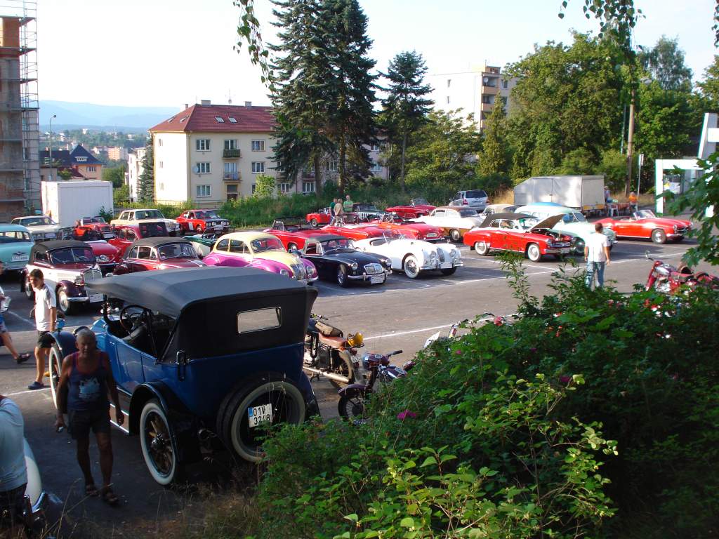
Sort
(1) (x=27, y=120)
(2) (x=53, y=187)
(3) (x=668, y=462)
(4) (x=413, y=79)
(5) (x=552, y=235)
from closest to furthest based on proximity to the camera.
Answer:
1. (3) (x=668, y=462)
2. (5) (x=552, y=235)
3. (2) (x=53, y=187)
4. (1) (x=27, y=120)
5. (4) (x=413, y=79)

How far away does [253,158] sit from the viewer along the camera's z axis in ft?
239

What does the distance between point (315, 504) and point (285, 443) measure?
84 centimetres

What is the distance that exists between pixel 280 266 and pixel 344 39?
29.1 metres

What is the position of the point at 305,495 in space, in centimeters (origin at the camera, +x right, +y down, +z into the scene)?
(-31, 131, 387)

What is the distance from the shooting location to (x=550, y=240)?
2344cm

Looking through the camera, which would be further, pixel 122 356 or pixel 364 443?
pixel 122 356

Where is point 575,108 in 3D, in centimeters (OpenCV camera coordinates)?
(1600, -1194, 4931)

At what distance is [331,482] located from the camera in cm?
412

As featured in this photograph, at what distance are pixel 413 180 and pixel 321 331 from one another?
143 ft

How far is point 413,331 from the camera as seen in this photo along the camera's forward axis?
13797mm

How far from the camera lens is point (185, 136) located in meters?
67.2

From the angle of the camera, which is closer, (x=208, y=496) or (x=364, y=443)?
(x=364, y=443)

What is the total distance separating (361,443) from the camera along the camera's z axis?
4.46m

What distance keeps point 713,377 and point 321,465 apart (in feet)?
9.71

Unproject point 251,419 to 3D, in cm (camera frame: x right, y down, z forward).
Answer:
(-111, 153, 678)

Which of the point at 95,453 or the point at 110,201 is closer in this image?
the point at 95,453

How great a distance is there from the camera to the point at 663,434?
4480mm

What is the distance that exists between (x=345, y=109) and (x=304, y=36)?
5.33 m

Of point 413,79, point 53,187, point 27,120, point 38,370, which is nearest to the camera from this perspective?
point 38,370

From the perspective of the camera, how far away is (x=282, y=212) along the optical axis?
4134 centimetres

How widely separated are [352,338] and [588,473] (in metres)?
6.28

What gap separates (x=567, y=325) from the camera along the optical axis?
5.33 metres
